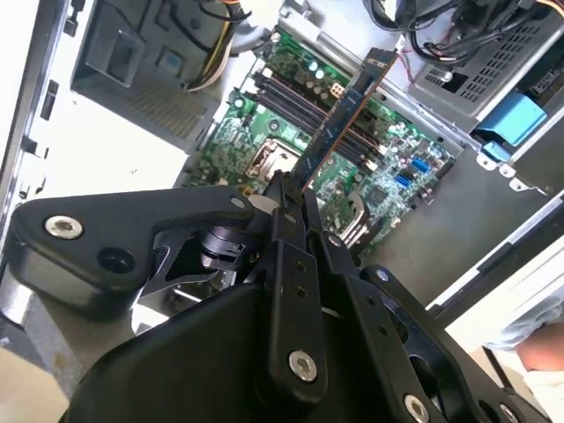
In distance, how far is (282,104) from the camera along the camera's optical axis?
35.5cm

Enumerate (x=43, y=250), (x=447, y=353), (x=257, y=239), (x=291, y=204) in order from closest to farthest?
(x=43, y=250) < (x=447, y=353) < (x=257, y=239) < (x=291, y=204)

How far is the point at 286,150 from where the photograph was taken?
1.255ft

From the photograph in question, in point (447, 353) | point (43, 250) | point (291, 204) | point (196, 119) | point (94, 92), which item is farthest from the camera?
point (196, 119)

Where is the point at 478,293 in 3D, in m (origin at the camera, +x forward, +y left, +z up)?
(0.284, -0.162, -0.068)

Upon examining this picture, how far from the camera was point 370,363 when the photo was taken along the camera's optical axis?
71mm

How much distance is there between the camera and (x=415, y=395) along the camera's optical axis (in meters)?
0.07

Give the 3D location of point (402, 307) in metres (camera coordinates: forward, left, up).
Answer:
(0.102, -0.035, -0.028)

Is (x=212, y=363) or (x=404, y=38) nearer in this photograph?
(x=212, y=363)

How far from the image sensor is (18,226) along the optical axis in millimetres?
63

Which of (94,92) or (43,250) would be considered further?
(94,92)

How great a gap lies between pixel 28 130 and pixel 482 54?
0.33 meters

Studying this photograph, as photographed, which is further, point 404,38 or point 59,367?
point 404,38

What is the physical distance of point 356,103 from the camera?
148 millimetres

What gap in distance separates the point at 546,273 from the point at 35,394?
232.9 centimetres

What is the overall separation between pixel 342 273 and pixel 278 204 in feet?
0.16

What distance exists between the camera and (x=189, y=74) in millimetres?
354

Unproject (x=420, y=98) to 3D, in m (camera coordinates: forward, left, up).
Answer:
(0.331, -0.133, 0.107)

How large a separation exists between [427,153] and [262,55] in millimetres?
207

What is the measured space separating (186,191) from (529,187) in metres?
0.26

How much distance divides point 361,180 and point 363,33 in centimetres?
15.4

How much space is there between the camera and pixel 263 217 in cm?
12.2

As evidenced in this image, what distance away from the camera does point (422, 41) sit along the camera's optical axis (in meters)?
0.33
